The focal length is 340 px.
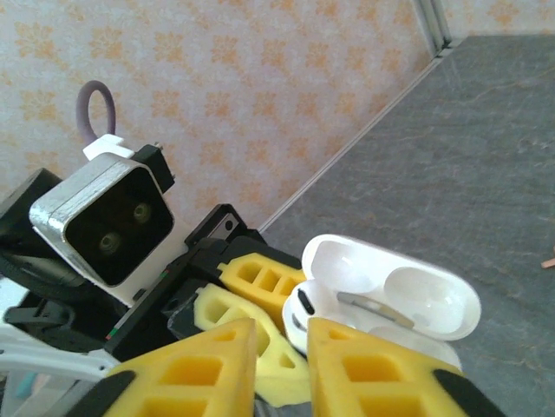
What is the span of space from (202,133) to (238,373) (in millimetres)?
623

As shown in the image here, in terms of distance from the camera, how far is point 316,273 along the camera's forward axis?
0.13 meters

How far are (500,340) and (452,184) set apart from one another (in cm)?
22.4

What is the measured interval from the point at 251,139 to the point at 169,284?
0.56m

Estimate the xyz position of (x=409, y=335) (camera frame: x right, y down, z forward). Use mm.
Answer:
(42, 43, 111)

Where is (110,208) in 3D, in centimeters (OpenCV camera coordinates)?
(-6.5, 0.1, 12.9)

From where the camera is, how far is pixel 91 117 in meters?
0.56

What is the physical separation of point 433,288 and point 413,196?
43.3 cm

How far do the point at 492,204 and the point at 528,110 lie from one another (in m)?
0.17

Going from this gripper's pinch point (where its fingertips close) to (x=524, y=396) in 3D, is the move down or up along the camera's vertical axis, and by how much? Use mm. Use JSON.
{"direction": "down", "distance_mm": 137}

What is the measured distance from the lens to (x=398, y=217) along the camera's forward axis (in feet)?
1.67

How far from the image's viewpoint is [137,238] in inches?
5.69

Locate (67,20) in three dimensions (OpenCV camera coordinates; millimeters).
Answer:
(-315, -273, 495)

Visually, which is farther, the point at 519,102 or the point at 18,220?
the point at 519,102

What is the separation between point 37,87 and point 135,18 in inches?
7.21

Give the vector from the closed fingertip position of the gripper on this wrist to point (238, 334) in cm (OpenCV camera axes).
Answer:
(-1.0, -0.5, -1.4)

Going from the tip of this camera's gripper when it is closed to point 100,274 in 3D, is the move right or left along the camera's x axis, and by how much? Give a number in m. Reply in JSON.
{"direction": "left", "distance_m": 0.072}

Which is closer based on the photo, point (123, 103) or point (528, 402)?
point (528, 402)

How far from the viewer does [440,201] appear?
18.99 inches

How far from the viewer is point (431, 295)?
0.11 m

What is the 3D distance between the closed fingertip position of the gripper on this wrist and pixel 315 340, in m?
0.02

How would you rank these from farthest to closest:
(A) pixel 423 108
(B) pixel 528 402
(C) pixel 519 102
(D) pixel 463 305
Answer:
(A) pixel 423 108
(C) pixel 519 102
(B) pixel 528 402
(D) pixel 463 305

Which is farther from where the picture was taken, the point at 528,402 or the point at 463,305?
the point at 528,402

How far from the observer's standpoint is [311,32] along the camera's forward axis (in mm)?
652

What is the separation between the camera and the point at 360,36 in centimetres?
69.5

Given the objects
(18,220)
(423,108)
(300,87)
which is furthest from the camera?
(300,87)

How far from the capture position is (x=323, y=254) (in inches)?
5.02
